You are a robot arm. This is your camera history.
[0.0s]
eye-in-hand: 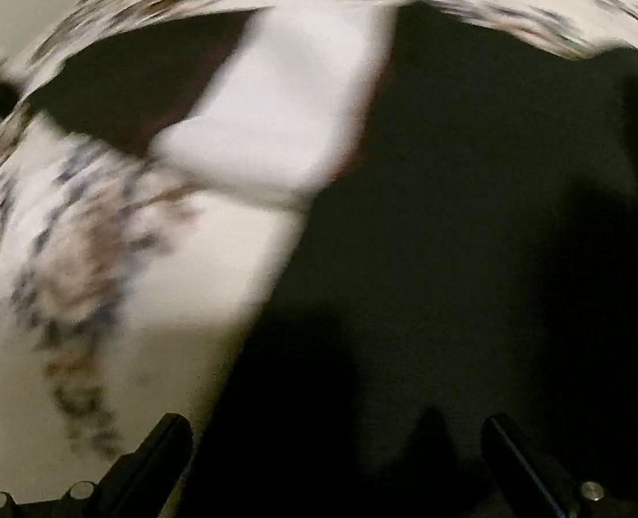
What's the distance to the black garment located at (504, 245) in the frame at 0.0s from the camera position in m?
0.163m
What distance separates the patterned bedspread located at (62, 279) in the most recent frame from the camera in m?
0.216m
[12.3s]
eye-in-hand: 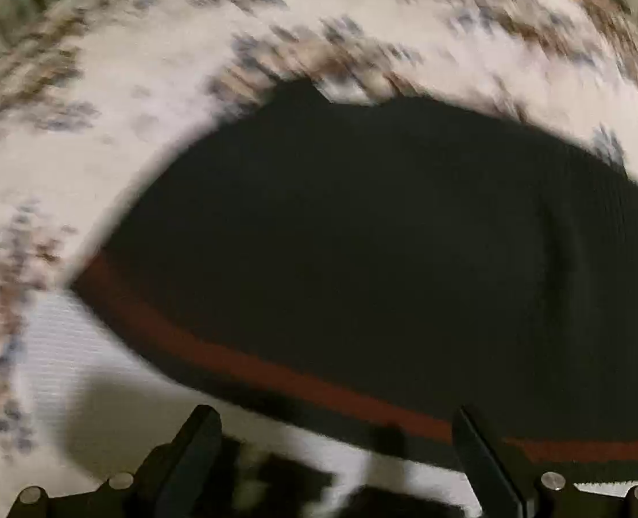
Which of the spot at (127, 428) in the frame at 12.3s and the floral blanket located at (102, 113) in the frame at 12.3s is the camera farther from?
The floral blanket located at (102, 113) in the frame at 12.3s
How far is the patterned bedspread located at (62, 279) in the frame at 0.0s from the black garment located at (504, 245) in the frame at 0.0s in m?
0.297m
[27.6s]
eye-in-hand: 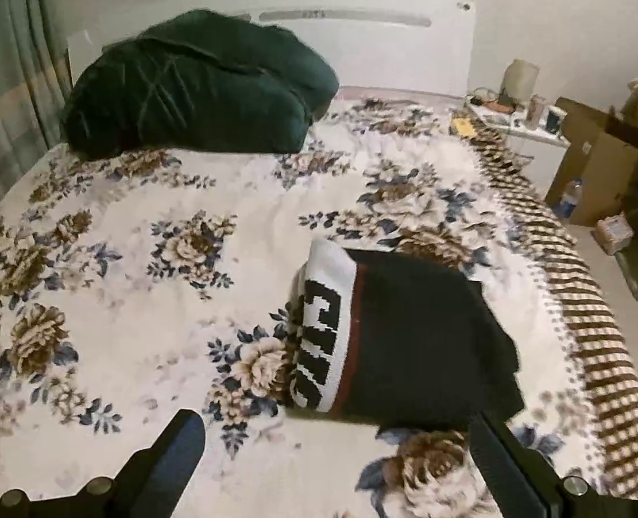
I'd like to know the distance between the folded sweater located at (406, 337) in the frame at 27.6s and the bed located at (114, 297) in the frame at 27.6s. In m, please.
0.509m
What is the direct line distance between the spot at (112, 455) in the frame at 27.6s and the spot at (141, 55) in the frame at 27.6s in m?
1.047m
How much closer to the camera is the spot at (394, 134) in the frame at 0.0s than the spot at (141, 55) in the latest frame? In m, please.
0.638m
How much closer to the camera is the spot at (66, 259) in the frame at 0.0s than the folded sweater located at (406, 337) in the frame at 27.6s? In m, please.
0.206m
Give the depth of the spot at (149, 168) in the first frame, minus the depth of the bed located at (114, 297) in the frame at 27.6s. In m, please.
-0.326m
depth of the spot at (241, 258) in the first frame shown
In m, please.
0.190m
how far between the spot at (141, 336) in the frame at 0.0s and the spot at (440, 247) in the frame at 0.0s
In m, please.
0.174m
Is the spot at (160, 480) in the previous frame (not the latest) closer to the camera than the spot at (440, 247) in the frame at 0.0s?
Yes
